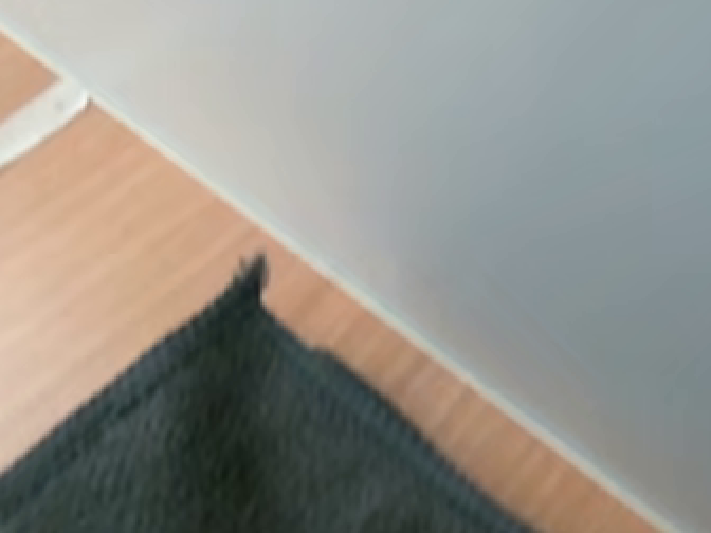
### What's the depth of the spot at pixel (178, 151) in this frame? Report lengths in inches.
7.4 inches

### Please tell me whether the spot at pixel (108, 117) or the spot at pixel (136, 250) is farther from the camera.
the spot at pixel (108, 117)

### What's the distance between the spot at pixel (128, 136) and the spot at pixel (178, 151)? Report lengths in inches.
0.8 inches

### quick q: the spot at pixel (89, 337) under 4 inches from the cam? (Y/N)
N

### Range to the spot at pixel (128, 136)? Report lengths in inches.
8.0 inches

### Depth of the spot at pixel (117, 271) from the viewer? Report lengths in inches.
6.9 inches

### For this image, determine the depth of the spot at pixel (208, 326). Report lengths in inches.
6.4 inches

